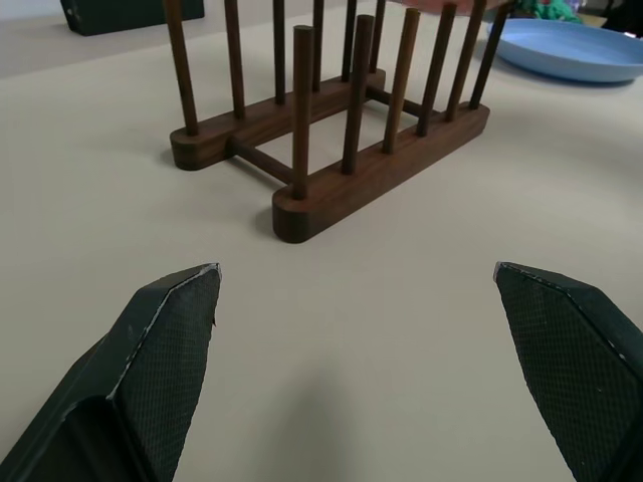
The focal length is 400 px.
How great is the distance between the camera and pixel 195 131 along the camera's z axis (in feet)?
0.847

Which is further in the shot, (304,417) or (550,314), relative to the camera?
(304,417)

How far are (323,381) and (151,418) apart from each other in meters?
0.091

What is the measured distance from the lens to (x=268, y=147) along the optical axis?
0.951 feet

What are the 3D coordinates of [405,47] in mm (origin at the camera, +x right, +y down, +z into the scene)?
(45, -102, 210)

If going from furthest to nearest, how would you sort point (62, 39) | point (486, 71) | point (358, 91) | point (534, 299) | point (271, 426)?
point (62, 39)
point (486, 71)
point (358, 91)
point (271, 426)
point (534, 299)

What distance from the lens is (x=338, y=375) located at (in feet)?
0.491

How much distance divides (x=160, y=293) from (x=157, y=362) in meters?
0.013

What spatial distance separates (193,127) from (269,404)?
18.8 cm

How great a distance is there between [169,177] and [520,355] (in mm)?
223

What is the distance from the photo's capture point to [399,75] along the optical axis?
8.60 inches

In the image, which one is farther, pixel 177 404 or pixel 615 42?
pixel 615 42

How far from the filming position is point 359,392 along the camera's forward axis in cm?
14.5

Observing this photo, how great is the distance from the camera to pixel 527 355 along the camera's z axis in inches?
3.48

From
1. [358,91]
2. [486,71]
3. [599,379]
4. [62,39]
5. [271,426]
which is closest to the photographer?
[599,379]

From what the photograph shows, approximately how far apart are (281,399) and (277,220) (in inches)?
3.77

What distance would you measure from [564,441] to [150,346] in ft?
0.253

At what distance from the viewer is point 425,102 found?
258mm

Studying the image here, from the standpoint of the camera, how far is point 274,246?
20.9 centimetres

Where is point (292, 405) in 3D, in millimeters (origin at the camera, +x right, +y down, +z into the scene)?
(-10, 57, 139)

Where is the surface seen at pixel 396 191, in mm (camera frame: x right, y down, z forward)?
(49, -32, 257)

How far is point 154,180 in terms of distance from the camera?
24.7 cm

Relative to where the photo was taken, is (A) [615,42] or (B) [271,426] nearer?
(B) [271,426]
